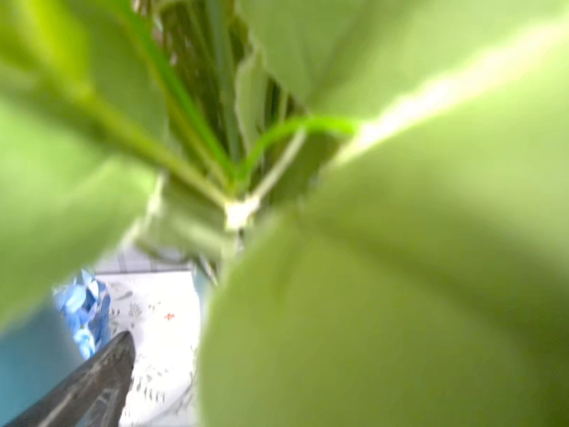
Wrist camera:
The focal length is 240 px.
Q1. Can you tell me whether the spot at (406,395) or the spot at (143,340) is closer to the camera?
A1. The spot at (406,395).

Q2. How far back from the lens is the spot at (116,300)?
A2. About 335 mm.

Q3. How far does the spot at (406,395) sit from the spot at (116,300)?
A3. About 406 mm.

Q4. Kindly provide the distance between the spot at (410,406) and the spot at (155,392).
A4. About 277 mm.

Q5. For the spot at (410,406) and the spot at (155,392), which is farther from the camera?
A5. The spot at (155,392).

